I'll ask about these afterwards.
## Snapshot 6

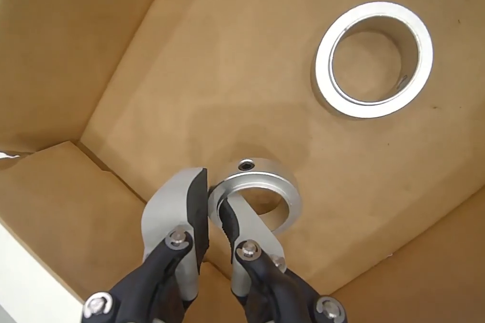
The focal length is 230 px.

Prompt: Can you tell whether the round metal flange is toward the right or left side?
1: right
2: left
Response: 1: right

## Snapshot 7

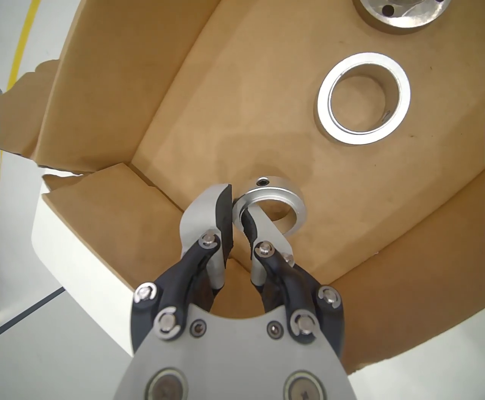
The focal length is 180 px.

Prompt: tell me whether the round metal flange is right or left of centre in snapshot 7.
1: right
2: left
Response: 1: right

